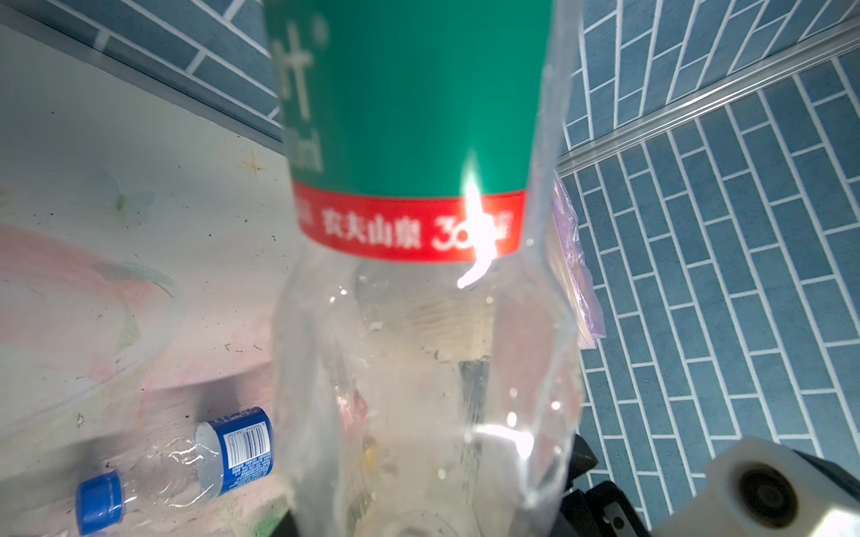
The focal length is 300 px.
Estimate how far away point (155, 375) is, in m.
0.255
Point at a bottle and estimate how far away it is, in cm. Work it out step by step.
Pixel: (228, 455)
Endpoints: (158, 434), (187, 511)
Size in the image = √((187 - 158)² + (511 - 434)²) = 82 px
Physical size ≈ 6.5 cm
Distance from the camera = focal length · physical size / size in the image = 300 · 6.5 / 82 = 23.8 cm
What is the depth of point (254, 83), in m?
0.354
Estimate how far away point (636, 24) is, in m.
0.379
